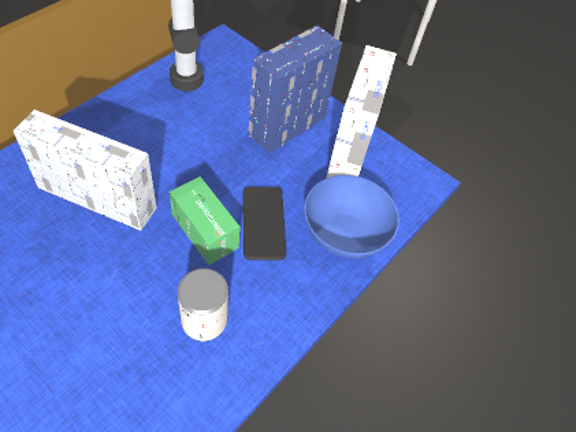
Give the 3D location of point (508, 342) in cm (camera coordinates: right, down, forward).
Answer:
(72.6, 41.5, 186.2)

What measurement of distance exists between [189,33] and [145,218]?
15.02 inches

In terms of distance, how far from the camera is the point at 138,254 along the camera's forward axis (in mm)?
947

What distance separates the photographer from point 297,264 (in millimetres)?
969

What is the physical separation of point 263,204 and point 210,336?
0.275 meters

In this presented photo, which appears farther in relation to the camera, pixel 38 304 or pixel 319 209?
pixel 319 209

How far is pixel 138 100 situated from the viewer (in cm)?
114.9

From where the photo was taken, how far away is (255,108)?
41.19 inches

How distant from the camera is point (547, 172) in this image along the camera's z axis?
230.2cm

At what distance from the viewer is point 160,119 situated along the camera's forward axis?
112.5 cm

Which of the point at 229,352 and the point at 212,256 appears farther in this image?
the point at 212,256

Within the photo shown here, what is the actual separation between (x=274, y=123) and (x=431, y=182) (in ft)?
1.117

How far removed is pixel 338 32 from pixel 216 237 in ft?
6.485

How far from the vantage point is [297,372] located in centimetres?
173.2

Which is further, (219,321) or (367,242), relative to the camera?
(367,242)

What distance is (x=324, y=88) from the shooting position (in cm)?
108.0

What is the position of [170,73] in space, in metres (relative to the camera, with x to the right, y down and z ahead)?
(-0.257, -0.311, 1.160)
